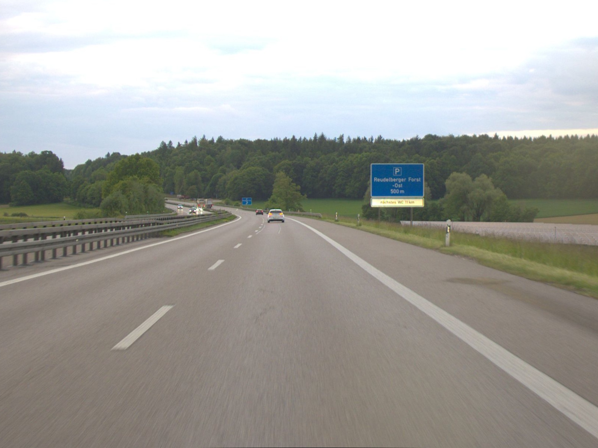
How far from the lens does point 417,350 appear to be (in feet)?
44.3

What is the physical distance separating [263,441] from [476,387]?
303 cm

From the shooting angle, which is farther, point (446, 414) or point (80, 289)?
point (80, 289)

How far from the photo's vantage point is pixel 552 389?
35.0 feet

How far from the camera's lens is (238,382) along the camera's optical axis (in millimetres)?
11050

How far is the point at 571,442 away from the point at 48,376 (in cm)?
507

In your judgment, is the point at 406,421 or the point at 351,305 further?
the point at 351,305

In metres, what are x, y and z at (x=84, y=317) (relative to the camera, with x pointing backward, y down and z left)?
(-17.63, 1.27, 2.95)

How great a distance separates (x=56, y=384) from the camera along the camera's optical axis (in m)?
10.9

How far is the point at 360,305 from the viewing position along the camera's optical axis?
19.3 metres

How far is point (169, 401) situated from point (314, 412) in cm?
121

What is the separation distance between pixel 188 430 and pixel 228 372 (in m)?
3.03

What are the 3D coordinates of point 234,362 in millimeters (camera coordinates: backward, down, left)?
(-12609, 1354, 636)

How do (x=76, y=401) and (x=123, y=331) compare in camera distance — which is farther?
(x=123, y=331)

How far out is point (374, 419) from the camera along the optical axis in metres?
9.12

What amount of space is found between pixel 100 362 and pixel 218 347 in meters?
1.79

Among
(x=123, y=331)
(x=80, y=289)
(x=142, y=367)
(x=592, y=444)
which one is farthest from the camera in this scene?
(x=80, y=289)

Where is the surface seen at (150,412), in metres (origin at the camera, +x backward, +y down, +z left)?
(-9.37, 1.37, 1.08)

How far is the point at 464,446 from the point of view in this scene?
816 cm

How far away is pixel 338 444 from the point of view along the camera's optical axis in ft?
26.7

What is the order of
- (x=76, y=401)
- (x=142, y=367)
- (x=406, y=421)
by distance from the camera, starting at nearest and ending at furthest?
(x=406, y=421) → (x=76, y=401) → (x=142, y=367)

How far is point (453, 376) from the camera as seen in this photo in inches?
452

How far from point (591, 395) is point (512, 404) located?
2.95ft
